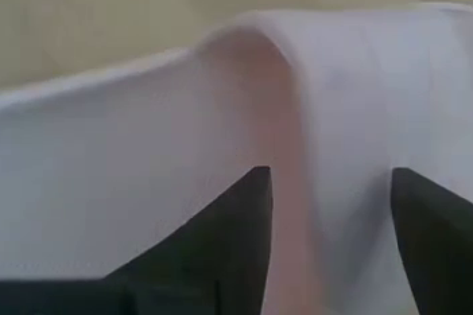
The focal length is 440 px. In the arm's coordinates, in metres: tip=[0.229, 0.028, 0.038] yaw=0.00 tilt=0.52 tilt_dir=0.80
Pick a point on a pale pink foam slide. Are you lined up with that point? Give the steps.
Pale pink foam slide: at (314, 131)
Spot straight below the gripper: (321, 181)
Error right in the image ~ -0.003 m
Error up in the image ~ 0.014 m
Image right, in the arm's axes = (cos(yaw), sin(yaw)) = (cos(0.00), sin(0.00)) = (1.000, 0.000)
Image up, in the arm's axes = (-sin(yaw), cos(yaw)) = (0.000, 1.000)
Move = error right * image right + error up * image up = -0.003 * (1.000, 0.000) + 0.014 * (0.000, 1.000) = (-0.003, 0.014) m
Goal = tip + move = (0.229, 0.028) + (-0.003, 0.014) = (0.226, 0.042) m
Distance to move = sqrt((-0.003)**2 + 0.014**2) = 0.014 m
Lined up (within 0.02 m)? 0.014 < 0.02, so yes
